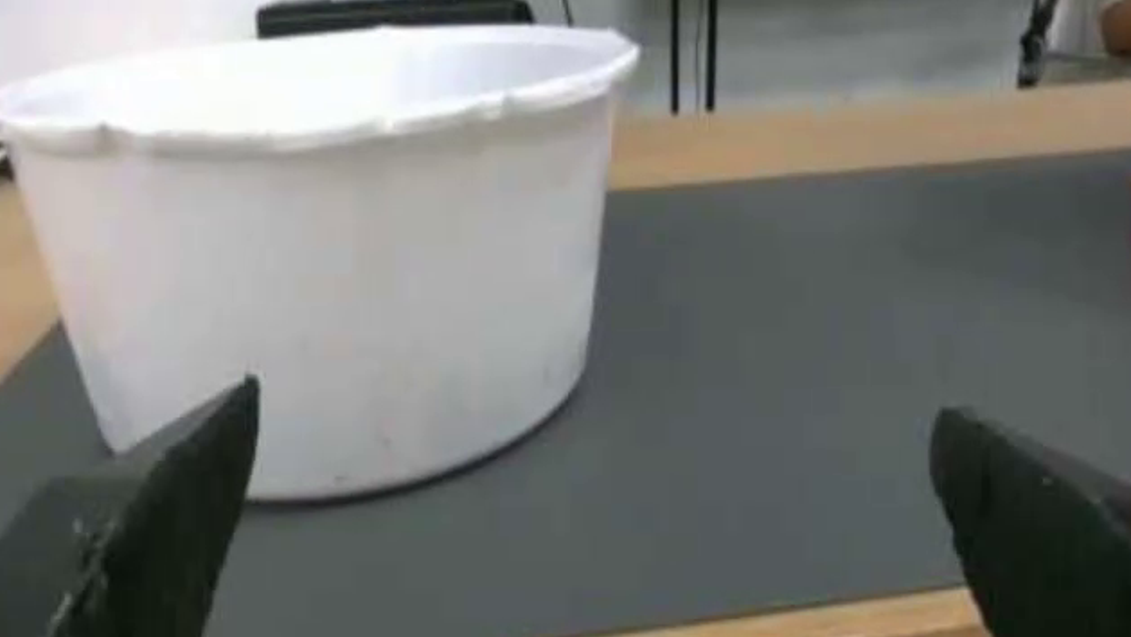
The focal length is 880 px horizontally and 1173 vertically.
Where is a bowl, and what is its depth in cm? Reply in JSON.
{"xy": [319, 254], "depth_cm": 25.4}
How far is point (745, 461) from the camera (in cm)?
30.7
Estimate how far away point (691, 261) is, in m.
0.475
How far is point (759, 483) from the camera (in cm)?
29.6
